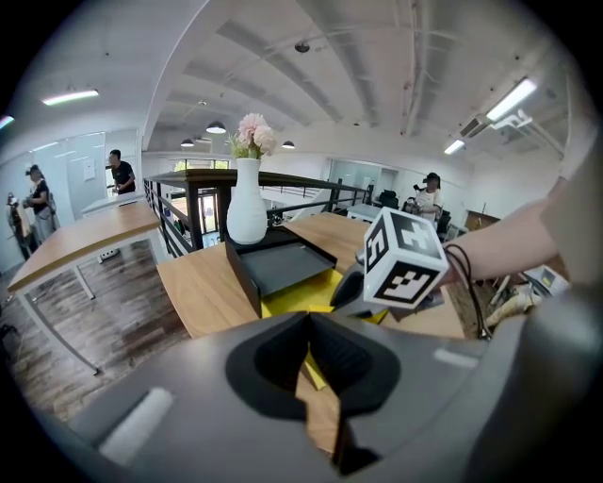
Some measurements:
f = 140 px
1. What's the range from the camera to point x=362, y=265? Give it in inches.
8.6
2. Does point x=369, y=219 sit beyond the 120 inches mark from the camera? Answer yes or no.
no
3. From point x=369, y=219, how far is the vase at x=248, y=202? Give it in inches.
58.5
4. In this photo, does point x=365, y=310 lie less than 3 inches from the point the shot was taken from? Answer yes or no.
no
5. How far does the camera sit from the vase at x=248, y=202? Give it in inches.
12.2
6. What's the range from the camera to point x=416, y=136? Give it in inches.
143.7
